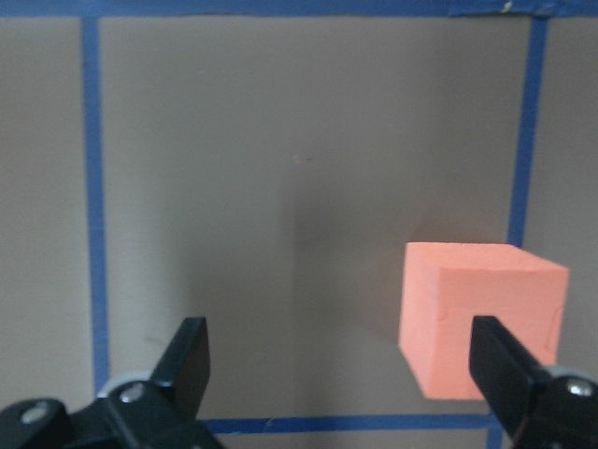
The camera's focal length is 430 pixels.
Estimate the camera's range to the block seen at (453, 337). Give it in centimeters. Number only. 19.6
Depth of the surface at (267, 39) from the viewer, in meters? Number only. 0.238
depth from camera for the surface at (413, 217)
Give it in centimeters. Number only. 25.0
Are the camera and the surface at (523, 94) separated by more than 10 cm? yes
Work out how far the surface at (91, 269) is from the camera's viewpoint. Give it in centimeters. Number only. 24.5
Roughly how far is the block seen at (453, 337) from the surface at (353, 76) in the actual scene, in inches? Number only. 5.8
